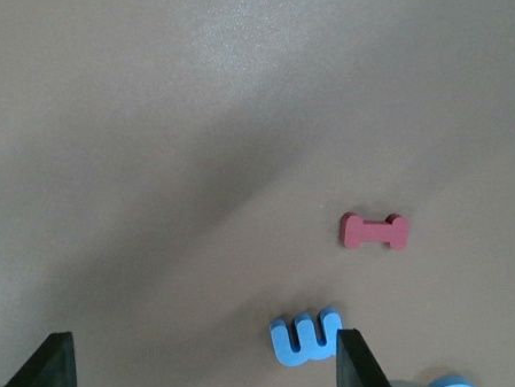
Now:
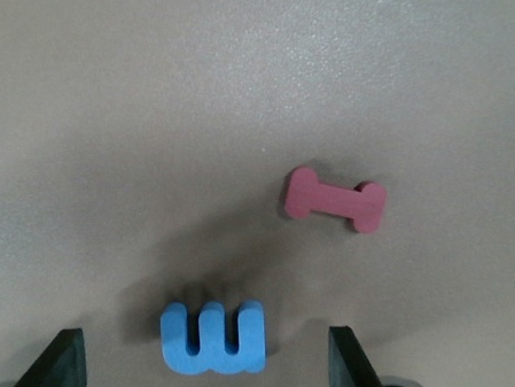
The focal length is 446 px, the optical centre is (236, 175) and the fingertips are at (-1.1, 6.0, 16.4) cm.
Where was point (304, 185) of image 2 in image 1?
[355, 227]
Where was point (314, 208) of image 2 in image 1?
[363, 240]
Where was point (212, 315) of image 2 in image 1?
[305, 322]
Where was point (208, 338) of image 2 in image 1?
[305, 338]
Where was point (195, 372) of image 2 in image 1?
[299, 363]
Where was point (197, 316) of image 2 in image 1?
[294, 325]
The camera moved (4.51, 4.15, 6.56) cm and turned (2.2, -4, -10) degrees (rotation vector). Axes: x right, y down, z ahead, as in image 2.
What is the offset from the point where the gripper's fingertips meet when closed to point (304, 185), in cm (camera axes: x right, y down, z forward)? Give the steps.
In image 1: (355, 227)
Lens distortion: small
Corrected for the turn = (355, 227) rotated by (-2.2, 4, 10) degrees = (377, 269)
Parallax in y = 269 − 185 = 84 px
Pixels from centre = 269 − 175 = 94 px
Depth = (focal length × move down − pixels from centre × move ahead) / parallax = (446 × 4.15 − 94 × 6.56) / 84 = (1850.9 − 616.64) / 84 = 1234.26 / 84 = 14.7 cm
Right of the camera = (x − centre x) × depth / focal length = (304 − 236) × 14.7 / 446 = 2.2 cm
Down from the camera = (y − centre y) × depth / focal length = (185 − 175) × 14.7 / 446 = 0.3 cm
Offset = (right, down, depth) − fingertips = (2.2, 0.3, 14.7) − (-1.1, 6.0, 16.4) = (3.3, -5.7, -1.7) cm
Between the fingers? no
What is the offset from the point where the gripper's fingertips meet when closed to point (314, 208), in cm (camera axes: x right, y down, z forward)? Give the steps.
In image 1: (363, 240)
Lens distortion: small
Corrected for the turn = (363, 240) rotated by (-2.2, 4, 10) degrees = (383, 284)
Parallax in y = 284 − 208 = 76 px
Pixels from centre = 284 − 175 = 109 px
Depth = (focal length × move down − pixels from centre × move ahead) / parallax = (446 × 4.15 − 109 × 6.56) / 76 = (1850.9 − 715.04) / 76 = 1135.86 / 76 = 14.9 cm
Right of the camera = (x − centre x) × depth / focal length = (314 − 236) × 14.9 / 446 = 2.6 cm
Down from the camera = (y − centre y) × depth / focal length = (208 − 175) × 14.9 / 446 = 1.1 cm
Offset = (right, down, depth) − fingertips = (2.6, 1.1, 14.9) − (-1.1, 6.0, 16.4) = (3.7, -4.9, -1.5) cm
Between the fingers? no
